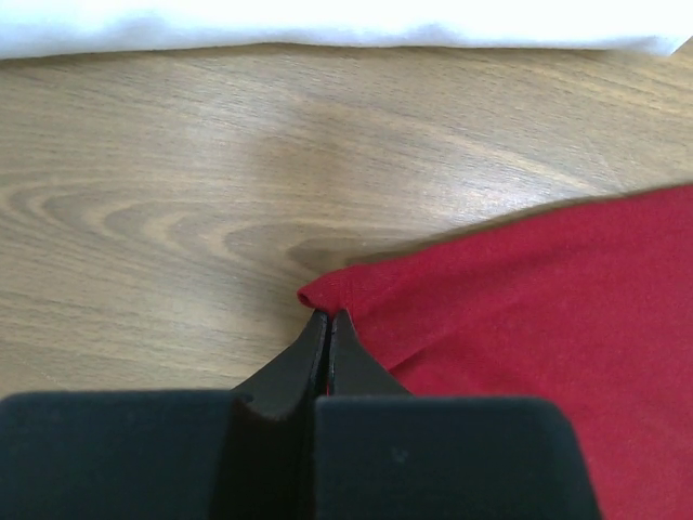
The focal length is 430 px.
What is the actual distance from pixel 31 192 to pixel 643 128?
0.803ft

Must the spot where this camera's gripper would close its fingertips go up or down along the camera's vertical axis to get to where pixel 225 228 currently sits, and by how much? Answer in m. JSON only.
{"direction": "up", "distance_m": 0.033}

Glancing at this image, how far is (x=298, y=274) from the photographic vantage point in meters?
0.174

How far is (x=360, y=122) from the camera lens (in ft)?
0.535

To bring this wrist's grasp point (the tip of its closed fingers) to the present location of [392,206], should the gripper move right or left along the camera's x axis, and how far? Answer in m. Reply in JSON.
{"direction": "right", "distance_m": 0.024}

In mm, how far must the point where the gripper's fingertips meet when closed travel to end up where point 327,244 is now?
36

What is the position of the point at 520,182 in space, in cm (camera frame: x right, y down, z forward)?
(7.1, -3.4, 17.6)

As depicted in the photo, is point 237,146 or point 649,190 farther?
point 649,190

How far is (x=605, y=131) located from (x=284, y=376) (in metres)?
0.169

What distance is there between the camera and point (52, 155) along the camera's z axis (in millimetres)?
153

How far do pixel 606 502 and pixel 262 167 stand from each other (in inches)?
9.76

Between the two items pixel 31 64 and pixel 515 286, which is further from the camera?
pixel 515 286

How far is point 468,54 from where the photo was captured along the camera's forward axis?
162mm

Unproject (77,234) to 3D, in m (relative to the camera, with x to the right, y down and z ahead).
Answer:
(-0.104, -0.012, 0.160)

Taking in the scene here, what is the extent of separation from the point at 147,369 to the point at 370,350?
0.094 m

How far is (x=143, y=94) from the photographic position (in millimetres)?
152

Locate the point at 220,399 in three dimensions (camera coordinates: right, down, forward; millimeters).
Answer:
(-11, 11, 35)

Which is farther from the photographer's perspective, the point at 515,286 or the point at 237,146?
the point at 515,286

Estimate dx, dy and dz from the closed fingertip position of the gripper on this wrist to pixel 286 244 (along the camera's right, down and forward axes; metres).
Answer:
(-0.019, -0.027, 0.021)

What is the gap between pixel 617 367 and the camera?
206 millimetres

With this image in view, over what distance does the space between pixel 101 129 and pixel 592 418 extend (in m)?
0.256

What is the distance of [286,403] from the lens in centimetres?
7.1

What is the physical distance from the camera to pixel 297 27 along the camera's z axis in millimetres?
132

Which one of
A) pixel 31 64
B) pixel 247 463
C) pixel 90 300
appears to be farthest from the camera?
pixel 90 300

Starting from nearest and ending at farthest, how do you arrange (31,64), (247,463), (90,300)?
(247,463) → (31,64) → (90,300)

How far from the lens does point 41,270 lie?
162mm
